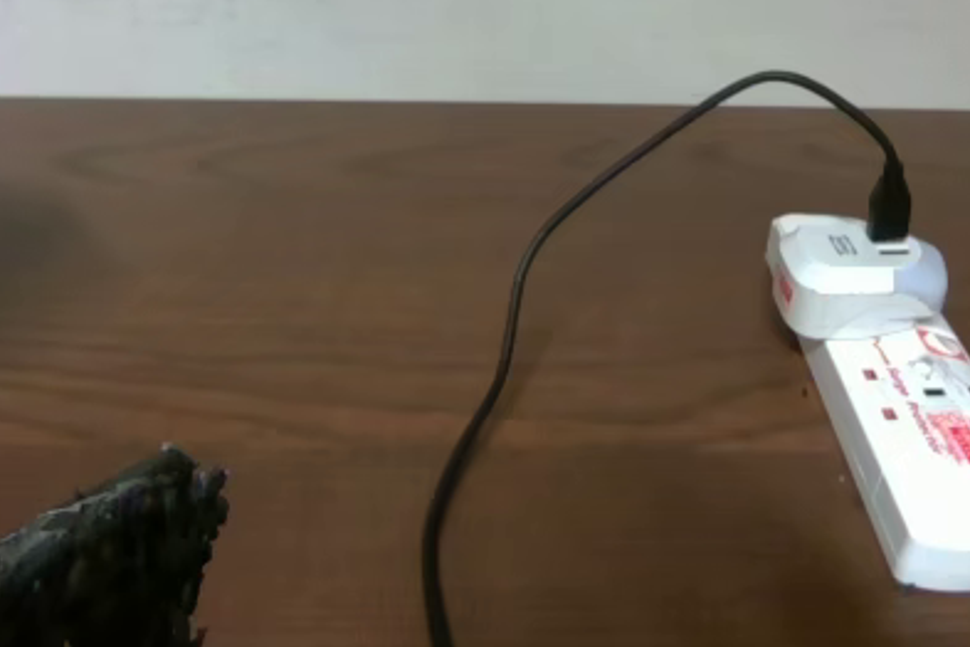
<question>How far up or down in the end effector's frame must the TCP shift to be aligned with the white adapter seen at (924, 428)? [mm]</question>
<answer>It's 121 mm down.</answer>
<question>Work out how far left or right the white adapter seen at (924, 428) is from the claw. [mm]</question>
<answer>Around 126 mm right.</answer>
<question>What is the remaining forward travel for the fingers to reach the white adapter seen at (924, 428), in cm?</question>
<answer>17 cm or so.</answer>
